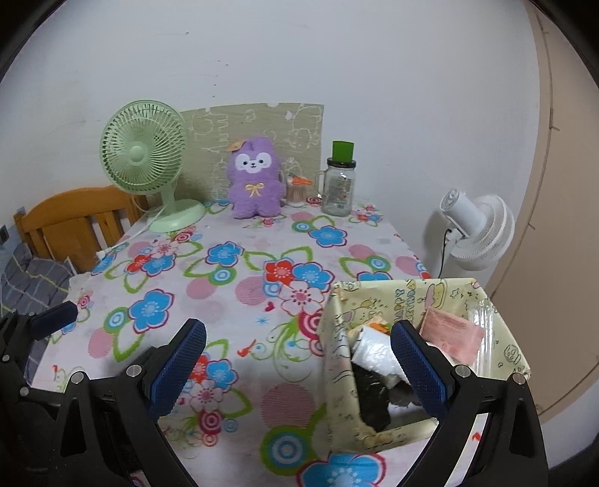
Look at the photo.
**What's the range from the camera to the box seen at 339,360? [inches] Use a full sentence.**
In this image, the depth of the box seen at 339,360 is roughly 6.2 in.

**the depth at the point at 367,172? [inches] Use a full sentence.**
The point at 367,172 appears at a camera distance of 26.0 in.

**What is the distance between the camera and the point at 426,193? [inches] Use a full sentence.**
The point at 426,193 has a depth from the camera of 28.1 in.

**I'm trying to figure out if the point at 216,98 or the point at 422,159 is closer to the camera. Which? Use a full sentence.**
Of the point at 216,98 and the point at 422,159, the lower depth value goes to the point at 216,98.

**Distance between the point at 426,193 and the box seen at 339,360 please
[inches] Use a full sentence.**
Between the point at 426,193 and the box seen at 339,360, the distance is 30.1 in.

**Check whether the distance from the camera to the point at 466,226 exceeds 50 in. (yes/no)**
No

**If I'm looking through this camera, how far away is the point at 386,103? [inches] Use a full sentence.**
The camera is separated from the point at 386,103 by 21.0 in.

